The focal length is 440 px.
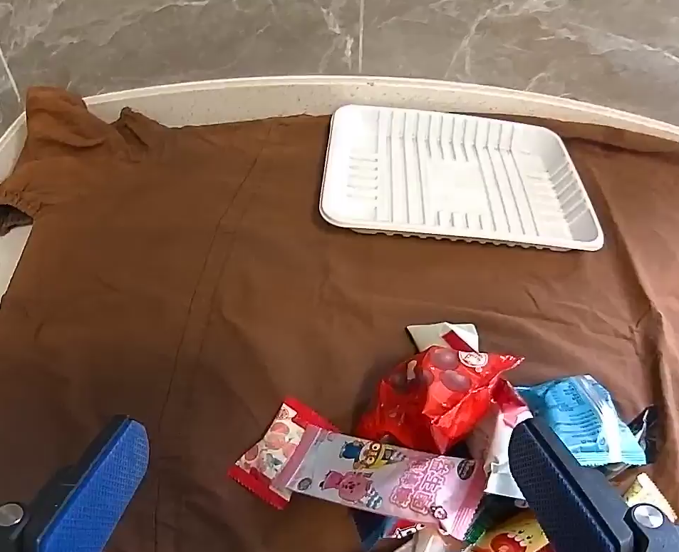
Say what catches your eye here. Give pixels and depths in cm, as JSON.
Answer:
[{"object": "pink packet", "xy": [384, 478], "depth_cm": 22.8}, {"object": "red bag", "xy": [437, 396], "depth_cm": 22.0}, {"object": "light-blue packet", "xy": [580, 417], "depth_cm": 25.1}, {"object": "empty white ribbed tray", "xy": [455, 178], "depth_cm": 46.3}, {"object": "brown cloth", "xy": [170, 296], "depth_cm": 35.8}]

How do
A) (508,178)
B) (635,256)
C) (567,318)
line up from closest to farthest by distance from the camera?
(567,318)
(635,256)
(508,178)

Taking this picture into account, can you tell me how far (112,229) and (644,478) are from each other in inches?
21.03

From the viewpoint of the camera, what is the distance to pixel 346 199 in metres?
0.436

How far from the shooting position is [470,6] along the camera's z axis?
408 millimetres

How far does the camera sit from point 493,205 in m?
0.439

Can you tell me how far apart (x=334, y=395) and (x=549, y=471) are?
23.7cm

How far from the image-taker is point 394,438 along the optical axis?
260 millimetres

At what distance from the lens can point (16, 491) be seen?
229mm

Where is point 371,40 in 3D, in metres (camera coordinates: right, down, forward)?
(0.037, -0.267, 0.449)

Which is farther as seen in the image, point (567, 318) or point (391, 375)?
point (567, 318)

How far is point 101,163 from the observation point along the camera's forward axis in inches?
18.25

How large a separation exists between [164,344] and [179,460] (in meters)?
0.096

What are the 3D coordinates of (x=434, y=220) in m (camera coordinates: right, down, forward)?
(0.092, -0.055, 0.422)

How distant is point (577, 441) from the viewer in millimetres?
231

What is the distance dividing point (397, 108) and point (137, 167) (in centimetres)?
31.1

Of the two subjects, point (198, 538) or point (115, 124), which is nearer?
point (198, 538)

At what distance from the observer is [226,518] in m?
0.251
